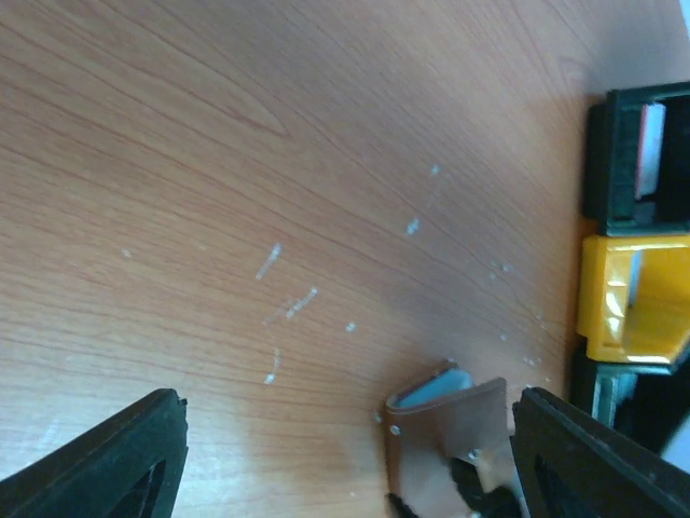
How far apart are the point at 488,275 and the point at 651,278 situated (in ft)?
0.975

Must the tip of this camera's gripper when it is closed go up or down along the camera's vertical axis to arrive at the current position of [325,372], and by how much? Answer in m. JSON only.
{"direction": "down", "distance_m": 0.028}

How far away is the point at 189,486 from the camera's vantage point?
7.70 inches

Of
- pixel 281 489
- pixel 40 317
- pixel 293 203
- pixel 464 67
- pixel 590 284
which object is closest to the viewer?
pixel 40 317

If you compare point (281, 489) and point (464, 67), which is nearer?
point (281, 489)

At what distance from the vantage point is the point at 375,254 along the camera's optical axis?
0.245m

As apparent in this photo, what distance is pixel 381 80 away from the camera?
8.89 inches

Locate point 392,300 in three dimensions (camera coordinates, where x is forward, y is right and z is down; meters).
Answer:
(0.260, 0.032, 0.025)

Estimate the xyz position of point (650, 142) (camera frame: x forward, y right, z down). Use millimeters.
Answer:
(427, 316, -120)

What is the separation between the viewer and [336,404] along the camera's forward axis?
24.6 cm

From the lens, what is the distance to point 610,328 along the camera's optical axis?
0.389m

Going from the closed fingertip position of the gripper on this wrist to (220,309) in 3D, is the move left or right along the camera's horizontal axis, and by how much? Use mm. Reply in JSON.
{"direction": "left", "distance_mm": 56}

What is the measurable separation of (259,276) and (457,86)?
17.3 cm

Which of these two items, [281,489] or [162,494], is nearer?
[162,494]

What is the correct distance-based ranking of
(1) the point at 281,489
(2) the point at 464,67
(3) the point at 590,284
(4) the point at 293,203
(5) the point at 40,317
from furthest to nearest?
(3) the point at 590,284
(2) the point at 464,67
(1) the point at 281,489
(4) the point at 293,203
(5) the point at 40,317

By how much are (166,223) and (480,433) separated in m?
0.233

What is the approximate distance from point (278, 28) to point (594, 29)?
31.2cm

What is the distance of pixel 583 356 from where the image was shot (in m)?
0.420

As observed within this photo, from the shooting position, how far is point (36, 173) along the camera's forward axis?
0.466ft

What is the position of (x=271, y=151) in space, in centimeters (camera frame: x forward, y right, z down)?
(19.4, -3.2, -5.0)

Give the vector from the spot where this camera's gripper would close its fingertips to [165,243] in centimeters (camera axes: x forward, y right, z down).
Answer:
(7.7, -7.3, -4.2)

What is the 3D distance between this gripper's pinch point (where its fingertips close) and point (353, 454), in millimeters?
188

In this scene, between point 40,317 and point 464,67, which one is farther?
point 464,67

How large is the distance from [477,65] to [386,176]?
105 millimetres

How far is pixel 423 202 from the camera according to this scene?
261 mm

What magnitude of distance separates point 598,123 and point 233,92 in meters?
0.330

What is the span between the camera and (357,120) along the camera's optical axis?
0.723 feet
